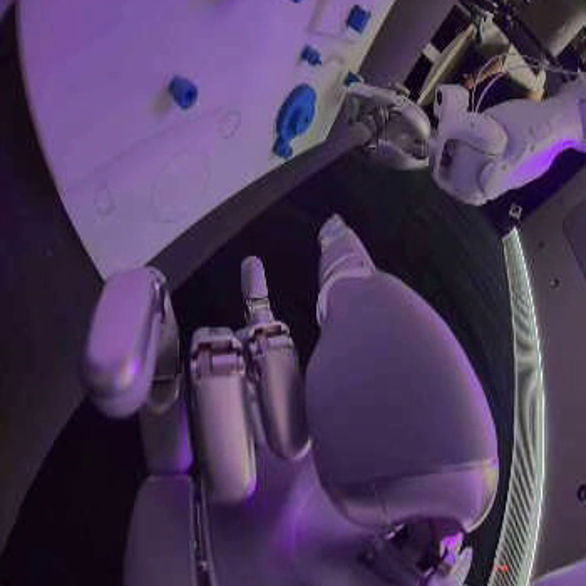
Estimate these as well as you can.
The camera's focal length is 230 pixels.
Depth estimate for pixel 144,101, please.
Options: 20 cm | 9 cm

9 cm

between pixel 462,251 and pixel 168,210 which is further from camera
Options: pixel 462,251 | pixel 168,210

pixel 462,251

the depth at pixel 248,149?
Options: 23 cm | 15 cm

23 cm

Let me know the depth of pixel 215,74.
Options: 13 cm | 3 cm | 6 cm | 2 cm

13 cm

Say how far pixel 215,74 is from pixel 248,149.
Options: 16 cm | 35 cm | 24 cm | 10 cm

10 cm

